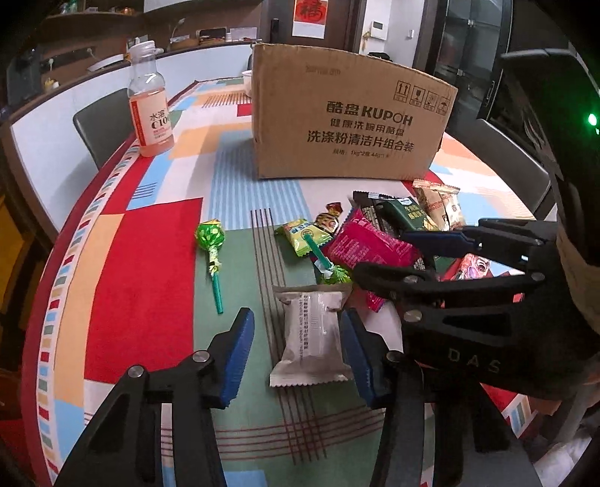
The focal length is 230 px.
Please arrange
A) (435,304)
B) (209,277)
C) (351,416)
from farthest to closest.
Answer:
(209,277)
(351,416)
(435,304)

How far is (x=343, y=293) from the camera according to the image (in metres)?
0.139

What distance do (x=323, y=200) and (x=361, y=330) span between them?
16.9 centimetres

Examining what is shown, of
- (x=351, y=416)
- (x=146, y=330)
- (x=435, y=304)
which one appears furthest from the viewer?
(x=146, y=330)

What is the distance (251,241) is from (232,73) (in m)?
1.982

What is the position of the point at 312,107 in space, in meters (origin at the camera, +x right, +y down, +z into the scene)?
(0.014, -0.140, 0.187)

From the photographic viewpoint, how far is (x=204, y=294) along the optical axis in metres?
0.159

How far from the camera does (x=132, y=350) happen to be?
122mm

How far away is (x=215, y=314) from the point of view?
0.149 m

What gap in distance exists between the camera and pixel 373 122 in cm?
20.6

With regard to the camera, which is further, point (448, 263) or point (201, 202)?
point (201, 202)

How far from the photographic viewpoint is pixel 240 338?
0.316 feet

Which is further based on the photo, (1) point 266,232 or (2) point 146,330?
(1) point 266,232

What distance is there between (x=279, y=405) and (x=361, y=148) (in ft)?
0.825

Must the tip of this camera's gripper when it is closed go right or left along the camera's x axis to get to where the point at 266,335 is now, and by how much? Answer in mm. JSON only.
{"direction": "left", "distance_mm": 20}

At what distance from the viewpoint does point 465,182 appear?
0.325 meters

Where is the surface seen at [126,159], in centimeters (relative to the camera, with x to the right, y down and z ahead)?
(-28.8, -16.1, 28.4)

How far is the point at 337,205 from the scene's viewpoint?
0.230 metres

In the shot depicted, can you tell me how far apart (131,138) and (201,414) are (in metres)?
0.532

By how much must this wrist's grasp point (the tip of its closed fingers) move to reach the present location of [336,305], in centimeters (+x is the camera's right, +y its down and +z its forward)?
(2.3, -0.5, 0.3)

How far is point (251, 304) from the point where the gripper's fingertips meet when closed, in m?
0.042

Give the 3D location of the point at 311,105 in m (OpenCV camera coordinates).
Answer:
(0.013, -0.142, 0.185)

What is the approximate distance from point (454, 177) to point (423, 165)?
0.137m

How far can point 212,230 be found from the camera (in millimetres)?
169

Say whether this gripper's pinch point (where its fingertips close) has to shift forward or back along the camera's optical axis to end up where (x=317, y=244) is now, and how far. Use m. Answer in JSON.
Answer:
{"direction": "forward", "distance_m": 0.044}

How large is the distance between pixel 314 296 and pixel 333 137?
17.2 centimetres

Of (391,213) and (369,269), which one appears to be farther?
(391,213)
